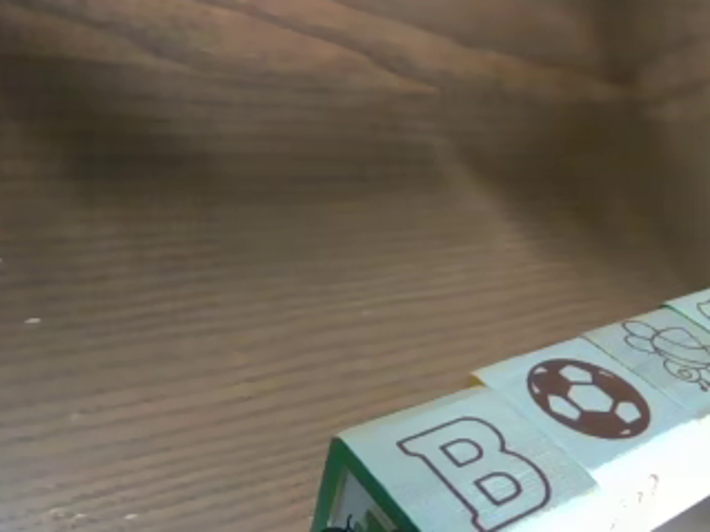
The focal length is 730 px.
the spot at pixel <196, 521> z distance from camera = 0.204 m.
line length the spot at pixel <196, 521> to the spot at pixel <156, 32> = 0.141 m.
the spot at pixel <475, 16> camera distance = 0.295 m.
